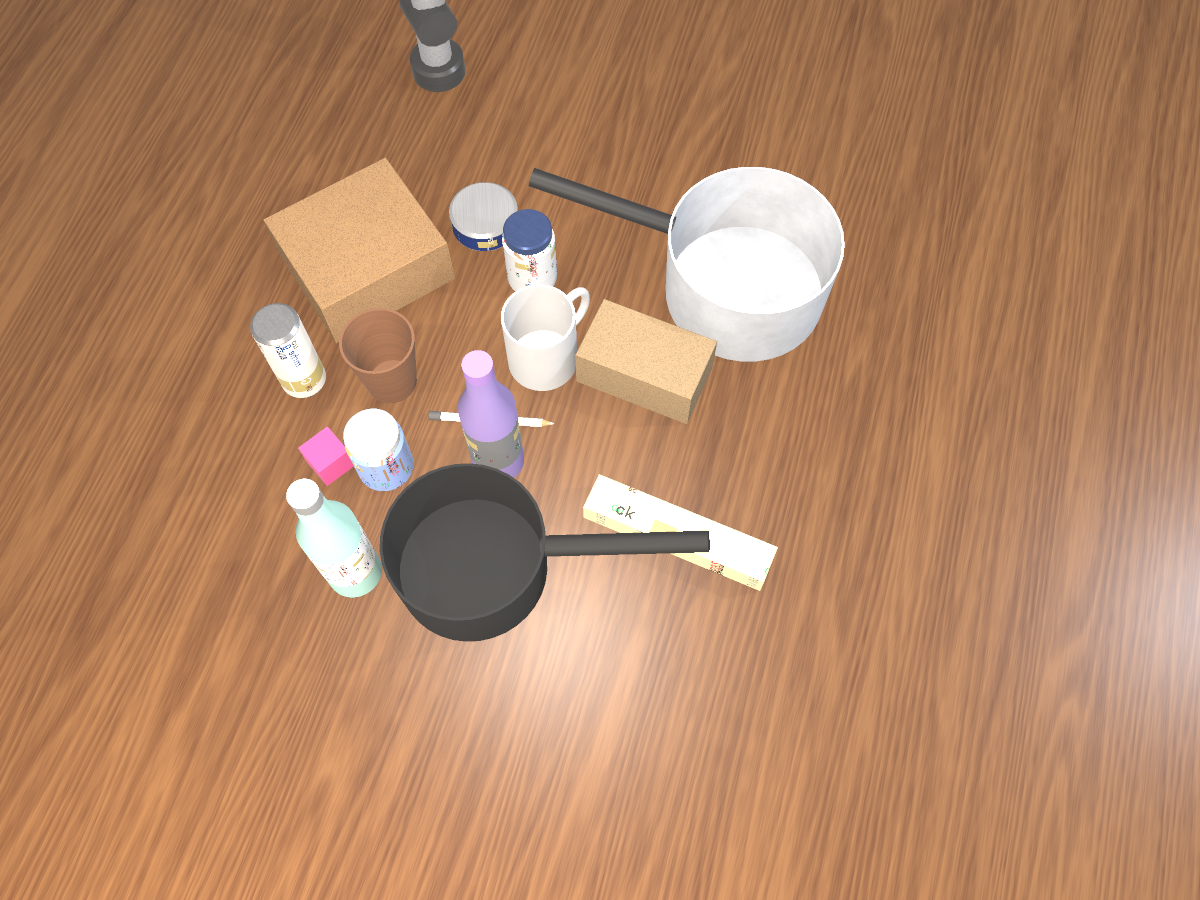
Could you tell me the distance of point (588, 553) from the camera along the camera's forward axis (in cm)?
113.1

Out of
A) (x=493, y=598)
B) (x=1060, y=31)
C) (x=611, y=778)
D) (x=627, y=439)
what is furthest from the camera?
(x=1060, y=31)

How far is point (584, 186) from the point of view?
126.9cm

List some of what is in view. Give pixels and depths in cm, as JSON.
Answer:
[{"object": "jar", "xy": [378, 449], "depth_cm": 117.9}]

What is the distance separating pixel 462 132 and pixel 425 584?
62.1 centimetres

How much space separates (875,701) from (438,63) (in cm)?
96.8

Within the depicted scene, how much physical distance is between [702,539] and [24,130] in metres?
1.07

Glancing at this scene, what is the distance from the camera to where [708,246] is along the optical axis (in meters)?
1.39

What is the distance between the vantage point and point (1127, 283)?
4.496ft

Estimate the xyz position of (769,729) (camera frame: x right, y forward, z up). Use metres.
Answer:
(0.176, 1.153, -0.290)

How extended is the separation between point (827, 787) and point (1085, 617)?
34.2 cm

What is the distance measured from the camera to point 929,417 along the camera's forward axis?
1297mm

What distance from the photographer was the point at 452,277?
53.93 inches

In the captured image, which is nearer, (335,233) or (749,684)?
(749,684)

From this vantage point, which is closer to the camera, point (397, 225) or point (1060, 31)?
point (397, 225)

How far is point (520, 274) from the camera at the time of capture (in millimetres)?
1317

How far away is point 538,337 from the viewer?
1.34m

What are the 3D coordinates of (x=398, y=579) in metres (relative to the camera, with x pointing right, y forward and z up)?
(-0.218, 1.201, -0.140)
